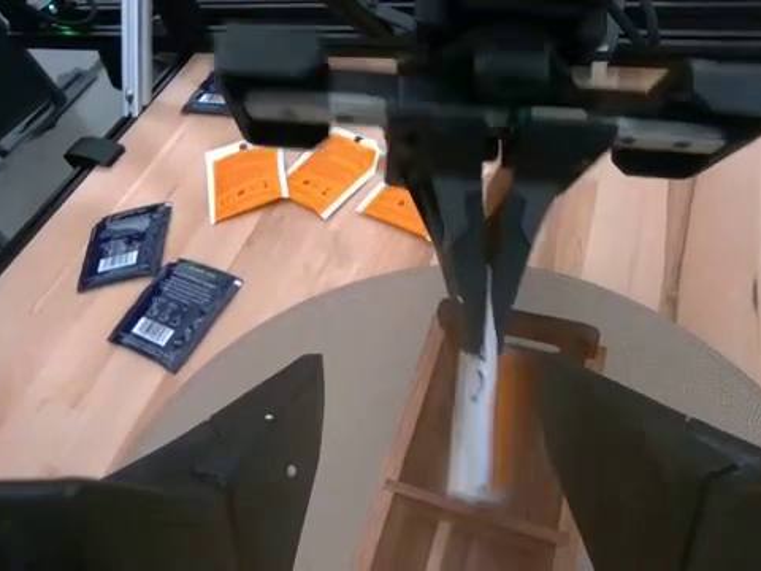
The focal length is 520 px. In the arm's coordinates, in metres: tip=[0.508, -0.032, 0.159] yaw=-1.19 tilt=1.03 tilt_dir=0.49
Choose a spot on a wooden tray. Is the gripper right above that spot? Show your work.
Wooden tray: at (432, 532)
Spot straight below the gripper: (452, 461)
Gap right in the image ≈ -0.016 m
Gap up in the image ≈ 0.002 m
Image right, in the arm's axes = (cos(yaw), sin(yaw)) = (cos(-1.19), sin(-1.19)) = (0.372, -0.928)
Image up, in the arm's axes = (-sin(yaw), cos(yaw)) = (0.928, 0.372)
Move = gap right · image right + gap up · image up = -0.016 · (0.372, -0.928) + 0.002 · (0.928, 0.372) = (-0.004, 0.016) m
Target = tip + move = (0.508, -0.032) + (-0.004, 0.016) = (0.504, -0.016) m
Distance to move = √((-0.004)² + 0.016²) = 0.016 m
Lined up (within 0.02 m)? 0.016 < 0.02, so yes
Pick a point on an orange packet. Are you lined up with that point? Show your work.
Orange packet: at (244, 167)
Spot straight below the gripper: (452, 461)
Gap right in the image ≈ -0.155 m
Gap up in the image ≈ 0.282 m
Image right, in the arm's axes = (cos(yaw), sin(yaw)) = (cos(-1.19), sin(-1.19)) = (0.372, -0.928)
Image up, in the arm's axes = (-sin(yaw), cos(yaw)) = (0.928, 0.372)
Move = gap right · image right + gap up · image up = -0.155 · (0.372, -0.928) + 0.282 · (0.928, 0.372) = (0.204, 0.249) m
Target = tip + move = (0.508, -0.032) + (0.204, 0.249) = (0.712, 0.217) m
Distance to move = √(0.204² + 0.249²) = 0.322 m
Lined up (within 0.02 m)? 0.322 ≥ 0.02, so no
